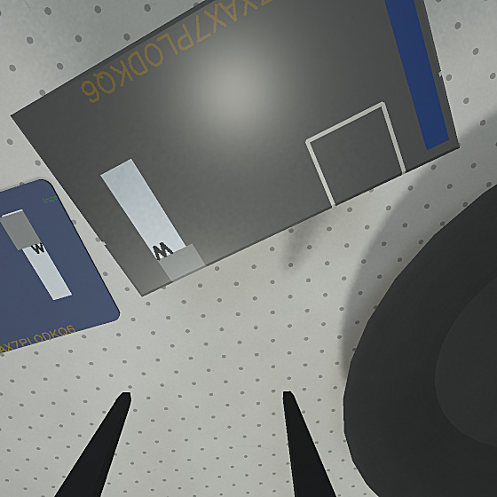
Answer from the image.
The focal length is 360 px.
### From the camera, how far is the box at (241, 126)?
About 6.0 centimeters.

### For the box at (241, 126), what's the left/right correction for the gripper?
Right 1.1 centimeters.

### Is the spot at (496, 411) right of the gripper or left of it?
Right.

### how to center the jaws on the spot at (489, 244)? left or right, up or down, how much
Right 8.7 centimeters, up 3.6 centimeters.

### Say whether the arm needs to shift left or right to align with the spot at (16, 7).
Left.

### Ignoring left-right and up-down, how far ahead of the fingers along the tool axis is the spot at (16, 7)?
About 3.7 centimeters.

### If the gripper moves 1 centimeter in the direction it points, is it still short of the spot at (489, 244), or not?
Yes.

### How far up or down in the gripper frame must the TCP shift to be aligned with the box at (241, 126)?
Up 7.6 centimeters.

